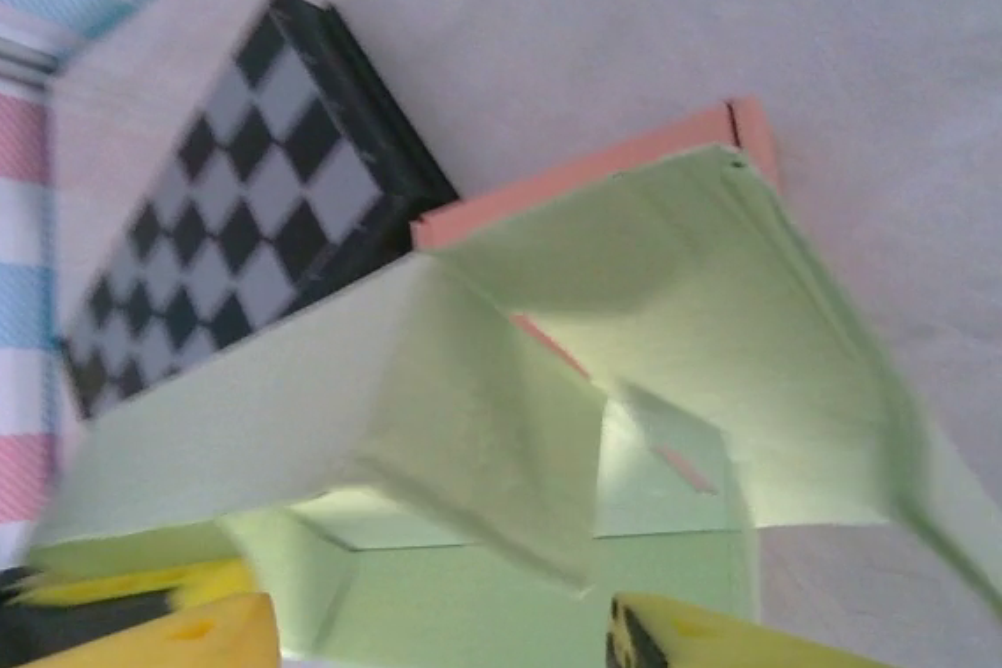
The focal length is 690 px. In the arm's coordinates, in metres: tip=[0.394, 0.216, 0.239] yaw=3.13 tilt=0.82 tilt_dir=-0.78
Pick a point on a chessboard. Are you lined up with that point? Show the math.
Chessboard: pixel (294, 184)
Going straight down, the gripper lands at: (675, 535)
Offset right in the picture ≈ -0.237 m
Offset up in the picture ≈ 0.162 m
Picture right, in the arm's axes = (cos(yaw), sin(yaw)) = (cos(3.13), sin(3.13)) = (-1.000, 0.012)
Picture up, in the arm's axes = (-sin(yaw), cos(yaw)) = (-0.012, -1.000)
Move = offset right × picture right + offset up × picture up = -0.237 × (-1.000, 0.012) + 0.162 × (-0.012, -1.000) = (0.235, -0.165) m
Goal = tip + move = (0.394, 0.216) + (0.235, -0.165) = (0.629, 0.051) m
Distance to move = √(0.235² + (-0.165)²) = 0.287 m
Lined up (within 0.02 m)? 0.287 ≥ 0.02, so no
